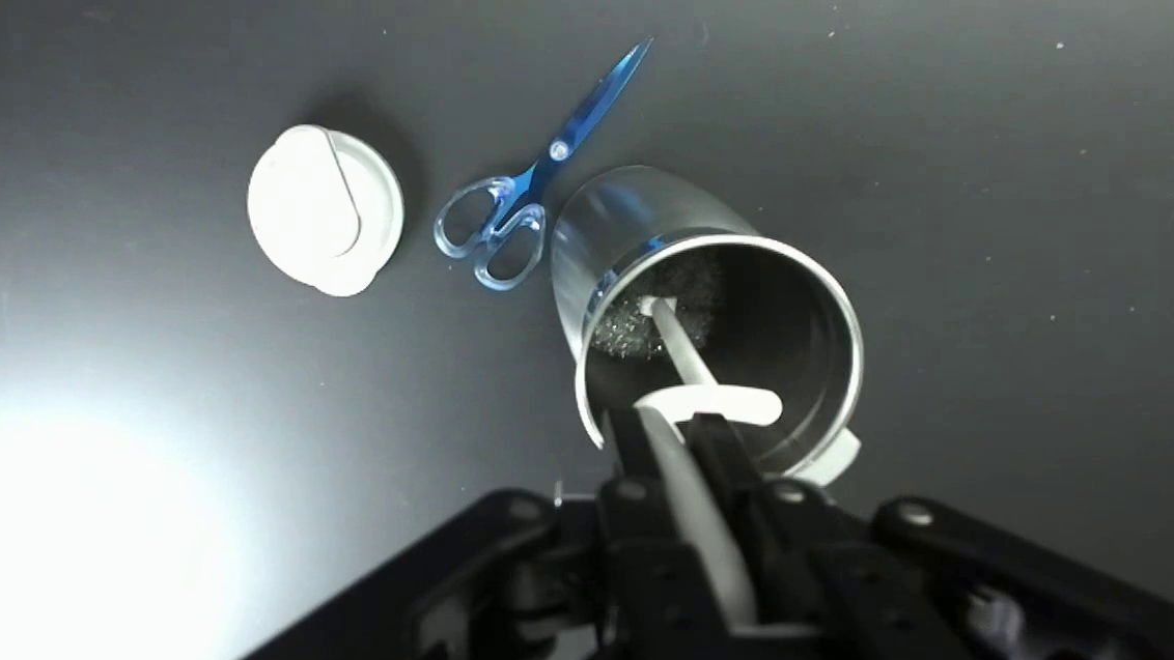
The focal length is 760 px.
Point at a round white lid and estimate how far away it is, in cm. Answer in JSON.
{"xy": [325, 211], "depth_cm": 42.9}
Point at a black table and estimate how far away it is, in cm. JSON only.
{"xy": [446, 405], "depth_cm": 48.3}
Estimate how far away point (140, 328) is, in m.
0.469
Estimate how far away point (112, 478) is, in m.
0.503
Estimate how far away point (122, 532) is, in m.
0.517
